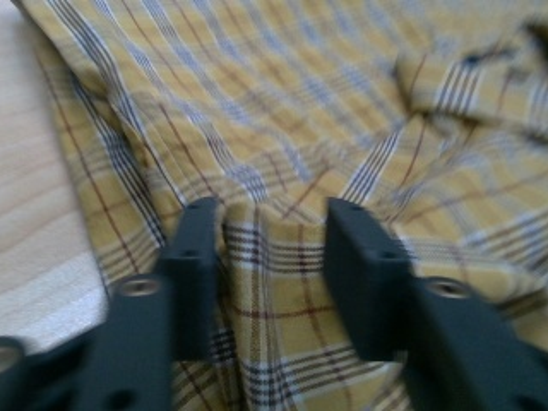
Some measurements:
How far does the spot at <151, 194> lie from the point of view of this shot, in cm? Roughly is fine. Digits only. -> 14
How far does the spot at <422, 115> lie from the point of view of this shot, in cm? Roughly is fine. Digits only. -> 24
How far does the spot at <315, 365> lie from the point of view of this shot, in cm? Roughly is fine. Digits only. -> 11
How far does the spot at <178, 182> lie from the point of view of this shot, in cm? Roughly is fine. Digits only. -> 13
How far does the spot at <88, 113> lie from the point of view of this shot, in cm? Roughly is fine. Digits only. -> 16
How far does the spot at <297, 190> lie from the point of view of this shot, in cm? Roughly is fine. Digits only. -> 17
